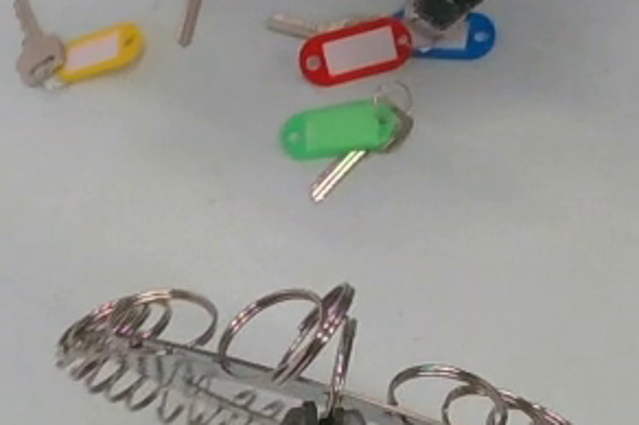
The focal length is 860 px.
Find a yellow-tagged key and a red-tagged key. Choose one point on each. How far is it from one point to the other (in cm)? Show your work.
Yellow-tagged key: at (114, 47), depth ≈ 39.1 cm
Red-tagged key: at (373, 47), depth ≈ 36.3 cm
Gap across the image ≈ 11.7 cm
Depth gap = 39.1 - 36.3 = 2.8 cm
Total distance = √(gap across the image² + depth gap²) = √(11.7² + 2.8²) = 12.0 cm
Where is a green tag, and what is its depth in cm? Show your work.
Position in the image: (333, 132)
Edge pixels: (280, 141), (399, 120)
Size in the image = √((399 - 280)² + (141 - 120)²) = 121 px
Real size ≈ 5.2 cm
Distance from the camera = focal length × real size / size in the image = 860 × 5.2 / 121 = 37.0 cm
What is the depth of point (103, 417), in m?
0.352
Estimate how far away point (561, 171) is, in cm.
34.1
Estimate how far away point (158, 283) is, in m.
0.363
